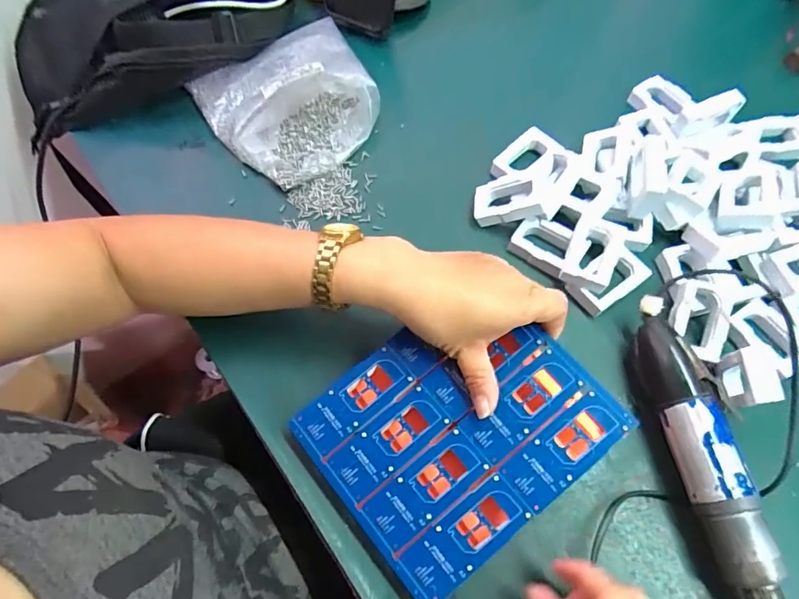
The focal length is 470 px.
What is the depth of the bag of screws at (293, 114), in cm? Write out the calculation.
Opposite edges: (224, 145), (368, 73)
Actual span ≈ 15.6 cm
Apparent span = √((368 - 224)² + (145 - 73)²) = 161 px
Distance from the camera = focal length × actual span / apparent span = 470 × 15.6 / 161 = 45.5 cm
